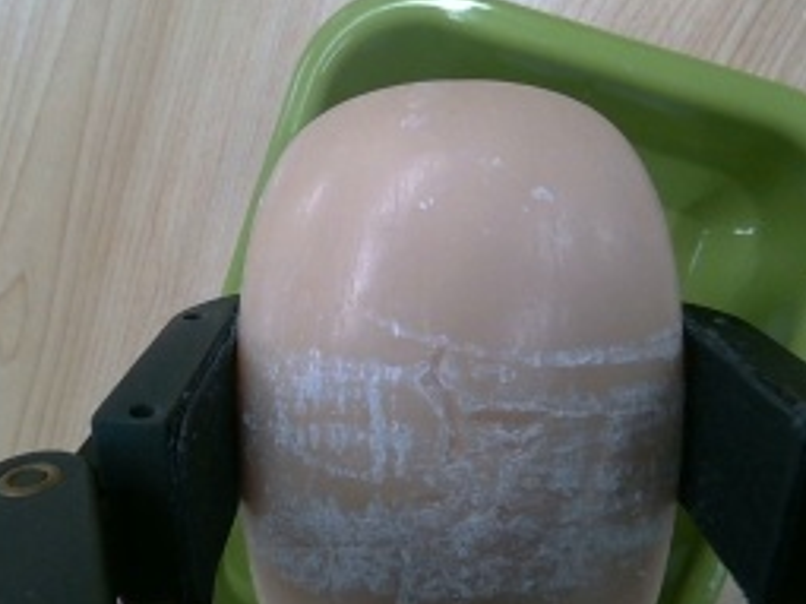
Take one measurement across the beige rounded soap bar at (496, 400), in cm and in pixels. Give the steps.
Actual span: about 4.9 cm
Edge pixels: (241, 400), (677, 400)
Span in the image = 677 - 241 = 436 px
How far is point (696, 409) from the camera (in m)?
0.082
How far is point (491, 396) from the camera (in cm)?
6.8
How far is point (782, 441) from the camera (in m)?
0.068
